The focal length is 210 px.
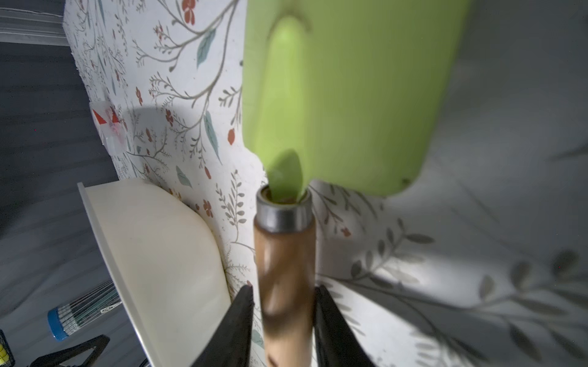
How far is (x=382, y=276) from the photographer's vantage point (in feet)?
0.259

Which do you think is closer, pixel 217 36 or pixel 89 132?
pixel 217 36

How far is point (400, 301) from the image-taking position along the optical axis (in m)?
0.077

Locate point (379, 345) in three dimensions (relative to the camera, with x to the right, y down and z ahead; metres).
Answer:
(0.042, 0.068, 0.091)

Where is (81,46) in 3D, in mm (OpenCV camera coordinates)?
(-348, -214, 352)

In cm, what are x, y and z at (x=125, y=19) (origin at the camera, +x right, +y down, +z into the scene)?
(-13.9, -13.1, 17.9)

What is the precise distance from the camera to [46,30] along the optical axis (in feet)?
1.479

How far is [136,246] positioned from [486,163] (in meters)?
0.178

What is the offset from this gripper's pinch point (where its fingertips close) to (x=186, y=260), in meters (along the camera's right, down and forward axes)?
(-0.073, 0.005, 0.057)

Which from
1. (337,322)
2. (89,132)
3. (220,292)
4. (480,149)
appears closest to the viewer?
(480,149)

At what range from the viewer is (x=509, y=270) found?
5.2 centimetres

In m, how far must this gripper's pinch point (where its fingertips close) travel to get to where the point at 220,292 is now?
0.112

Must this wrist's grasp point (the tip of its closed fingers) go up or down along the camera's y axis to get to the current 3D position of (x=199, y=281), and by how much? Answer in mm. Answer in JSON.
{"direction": "down", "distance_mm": 23}

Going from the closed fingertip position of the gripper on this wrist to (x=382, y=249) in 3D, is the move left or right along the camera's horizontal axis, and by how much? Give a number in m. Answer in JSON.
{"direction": "right", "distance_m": 0.035}

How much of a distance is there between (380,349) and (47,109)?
0.752 metres

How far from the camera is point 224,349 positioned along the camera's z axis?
0.061 metres

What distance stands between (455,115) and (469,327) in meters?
0.060

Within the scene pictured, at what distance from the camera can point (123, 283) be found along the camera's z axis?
4.80 inches

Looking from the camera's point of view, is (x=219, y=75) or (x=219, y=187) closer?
(x=219, y=75)

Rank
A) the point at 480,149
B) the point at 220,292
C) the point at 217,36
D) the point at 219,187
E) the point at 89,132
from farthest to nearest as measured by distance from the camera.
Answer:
the point at 89,132
the point at 220,292
the point at 219,187
the point at 217,36
the point at 480,149

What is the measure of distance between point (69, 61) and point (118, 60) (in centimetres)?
45.2

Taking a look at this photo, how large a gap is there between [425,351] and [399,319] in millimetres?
12

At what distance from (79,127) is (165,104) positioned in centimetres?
55.6

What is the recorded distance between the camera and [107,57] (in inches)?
10.21

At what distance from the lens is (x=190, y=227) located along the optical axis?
0.167 meters

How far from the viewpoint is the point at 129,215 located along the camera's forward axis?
0.163m

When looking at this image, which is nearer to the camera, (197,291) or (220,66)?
(220,66)
